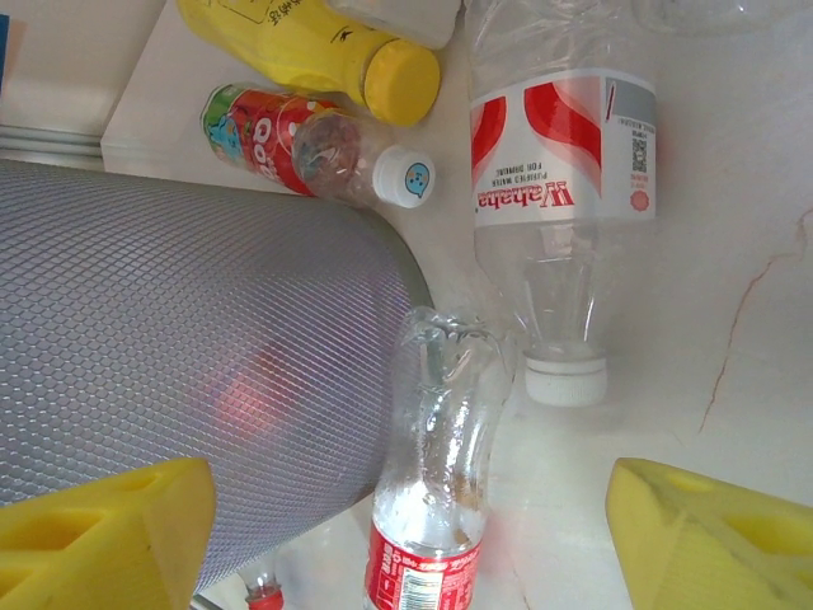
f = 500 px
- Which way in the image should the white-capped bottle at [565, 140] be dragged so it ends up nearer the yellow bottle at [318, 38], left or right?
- Left
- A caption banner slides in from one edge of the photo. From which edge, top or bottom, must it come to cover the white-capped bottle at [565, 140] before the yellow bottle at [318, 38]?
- Bottom
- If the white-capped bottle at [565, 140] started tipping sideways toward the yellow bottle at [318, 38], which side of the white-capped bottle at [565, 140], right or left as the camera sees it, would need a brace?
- Left
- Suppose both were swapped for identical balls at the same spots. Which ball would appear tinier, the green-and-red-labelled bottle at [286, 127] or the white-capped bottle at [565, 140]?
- The green-and-red-labelled bottle
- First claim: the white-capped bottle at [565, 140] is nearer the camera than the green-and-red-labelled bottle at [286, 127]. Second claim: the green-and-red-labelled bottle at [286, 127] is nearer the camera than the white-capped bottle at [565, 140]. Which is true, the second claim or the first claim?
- The first claim
